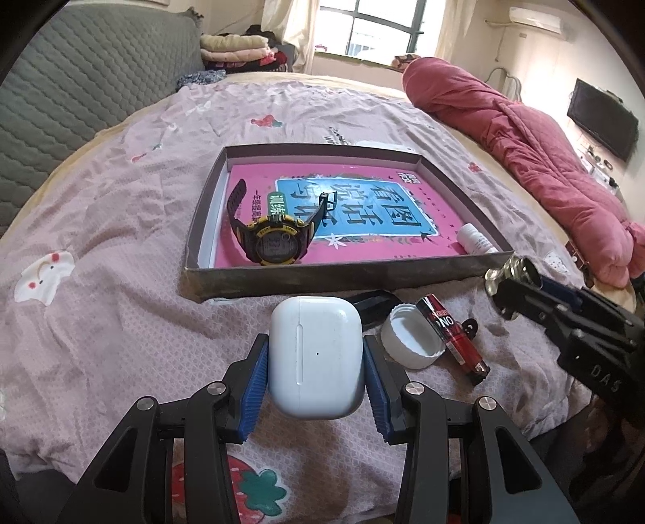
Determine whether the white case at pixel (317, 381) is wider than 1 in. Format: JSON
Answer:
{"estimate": true}
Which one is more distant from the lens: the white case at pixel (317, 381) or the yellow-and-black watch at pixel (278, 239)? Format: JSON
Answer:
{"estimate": "yellow-and-black watch"}
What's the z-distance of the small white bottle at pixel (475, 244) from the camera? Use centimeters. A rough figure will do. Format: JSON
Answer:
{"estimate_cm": 21}
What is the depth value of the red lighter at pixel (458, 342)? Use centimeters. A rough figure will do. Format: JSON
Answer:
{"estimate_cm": 15}
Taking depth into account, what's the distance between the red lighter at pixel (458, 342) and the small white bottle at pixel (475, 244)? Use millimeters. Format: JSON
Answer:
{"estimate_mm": 117}
